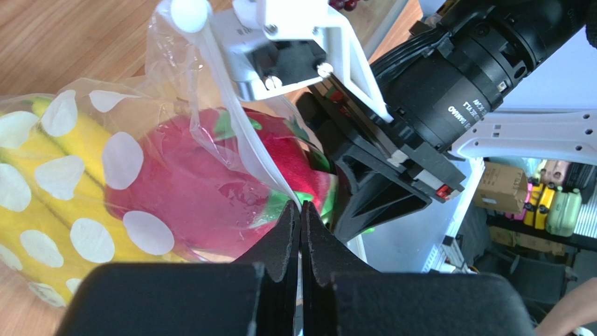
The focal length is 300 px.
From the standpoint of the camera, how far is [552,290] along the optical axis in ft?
8.50

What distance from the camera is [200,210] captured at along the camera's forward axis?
0.17 metres

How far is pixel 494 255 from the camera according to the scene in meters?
2.96

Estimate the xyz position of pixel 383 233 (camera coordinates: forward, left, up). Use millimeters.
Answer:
(635, -169, -131)

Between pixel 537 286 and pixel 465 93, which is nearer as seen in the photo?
pixel 465 93

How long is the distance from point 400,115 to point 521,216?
163.94 inches

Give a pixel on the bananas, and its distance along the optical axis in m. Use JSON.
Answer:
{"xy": [42, 175], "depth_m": 0.179}

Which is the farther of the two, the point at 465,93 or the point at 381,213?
the point at 381,213

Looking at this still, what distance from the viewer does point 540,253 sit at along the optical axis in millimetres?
3542

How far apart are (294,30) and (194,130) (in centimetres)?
9.1

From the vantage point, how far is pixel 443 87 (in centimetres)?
14.2

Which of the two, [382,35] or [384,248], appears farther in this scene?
[384,248]

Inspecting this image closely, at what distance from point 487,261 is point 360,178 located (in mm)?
3373

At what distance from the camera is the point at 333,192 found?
19.1cm

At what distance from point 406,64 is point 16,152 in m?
0.23

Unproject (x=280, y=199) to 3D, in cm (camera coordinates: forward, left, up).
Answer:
(15.6, 1.2, -1.5)

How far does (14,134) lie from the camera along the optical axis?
0.593 feet

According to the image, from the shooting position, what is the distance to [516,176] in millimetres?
2985
